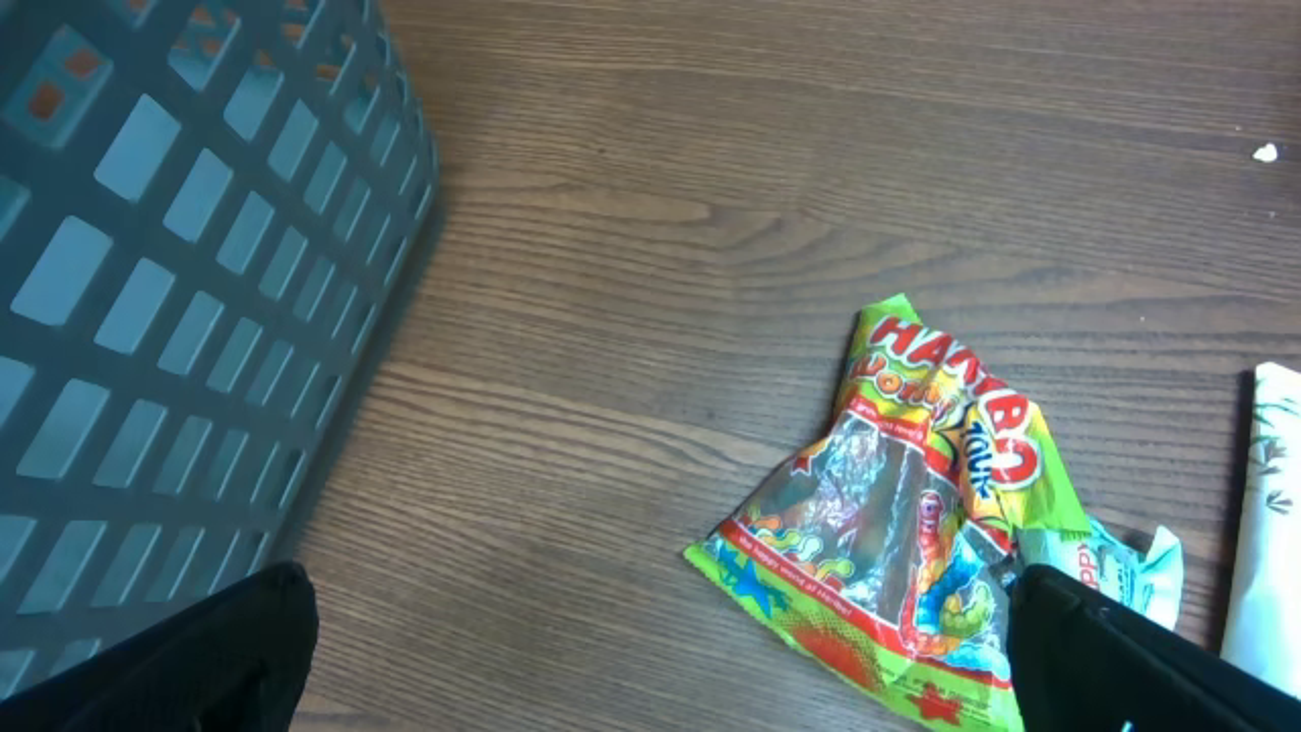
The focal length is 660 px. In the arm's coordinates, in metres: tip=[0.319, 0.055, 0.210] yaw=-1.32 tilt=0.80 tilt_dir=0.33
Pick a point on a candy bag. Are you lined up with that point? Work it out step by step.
Candy bag: at (860, 552)
Where the gripper would land if lowered vertically: (688, 600)
Gap right in the picture ≈ 0.070 m
Gap up in the picture ≈ 0.019 m
Picture right, in the arm's axes = (cos(yaw), sin(yaw)) = (cos(-1.32), sin(-1.32)) = (0.248, -0.969)
Picture up, in the arm's axes = (-sin(yaw), cos(yaw)) = (0.969, 0.248)
Move = gap right × picture right + gap up × picture up = 0.070 × (0.248, -0.969) + 0.019 × (0.969, 0.248) = (0.036, -0.063) m
Goal = tip + move = (0.319, 0.055) + (0.036, -0.063) = (0.355, -0.008) m
Distance to move = √(0.036² + (-0.063)²) = 0.073 m
Lined up (within 0.02 m)? 0.073 ≥ 0.02, so no
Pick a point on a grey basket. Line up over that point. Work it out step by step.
Grey basket: at (218, 169)
Where the gripper would land if lowered vertically: (688, 600)
Gap right in the picture ≈ -0.137 m
Gap up in the picture ≈ 0.122 m
Picture right, in the arm's axes = (cos(yaw), sin(yaw)) = (cos(-1.32), sin(-1.32)) = (0.248, -0.969)
Picture up, in the arm's axes = (-sin(yaw), cos(yaw)) = (0.969, 0.248)
Move = gap right × picture right + gap up × picture up = -0.137 × (0.248, -0.969) + 0.122 × (0.969, 0.248) = (0.084, 0.163) m
Goal = tip + move = (0.319, 0.055) + (0.084, 0.163) = (0.403, 0.218) m
Distance to move = √(0.084² + 0.163²) = 0.183 m
Already lined up (within 0.02 m)? 0.183 ≥ 0.02, so no
